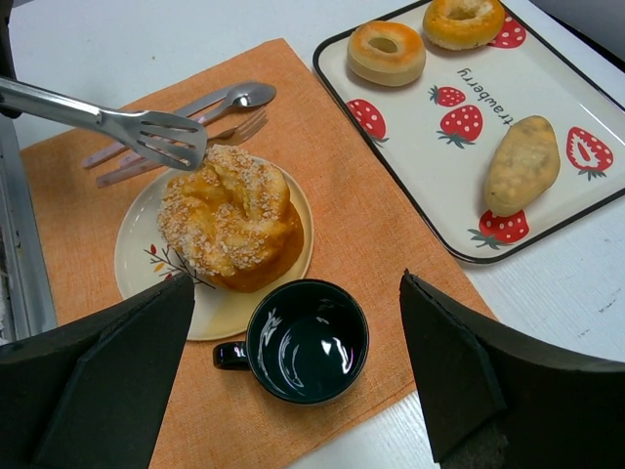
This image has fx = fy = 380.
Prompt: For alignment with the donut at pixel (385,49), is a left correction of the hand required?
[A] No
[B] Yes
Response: [A] No

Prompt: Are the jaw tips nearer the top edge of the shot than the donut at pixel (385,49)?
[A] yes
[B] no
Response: [B] no

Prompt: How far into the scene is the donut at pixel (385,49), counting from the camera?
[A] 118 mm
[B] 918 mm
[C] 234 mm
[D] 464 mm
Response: [D] 464 mm

